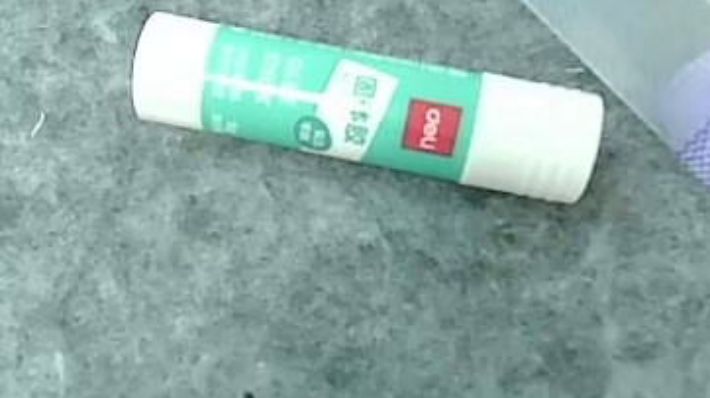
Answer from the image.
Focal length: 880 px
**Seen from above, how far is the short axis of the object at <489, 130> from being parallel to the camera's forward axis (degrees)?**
10

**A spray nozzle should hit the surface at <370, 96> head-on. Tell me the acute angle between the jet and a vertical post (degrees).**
16

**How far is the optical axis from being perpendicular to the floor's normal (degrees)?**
66

